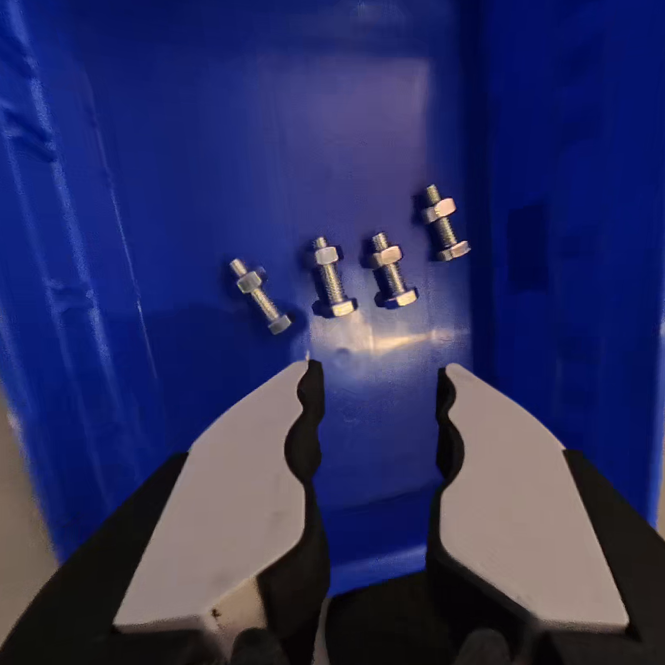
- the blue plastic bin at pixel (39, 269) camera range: 14.2 cm.
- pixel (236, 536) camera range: 7.3 cm.
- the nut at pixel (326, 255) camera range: 21.6 cm.
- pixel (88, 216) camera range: 18.4 cm.
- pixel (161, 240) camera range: 22.0 cm.
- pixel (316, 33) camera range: 22.7 cm.
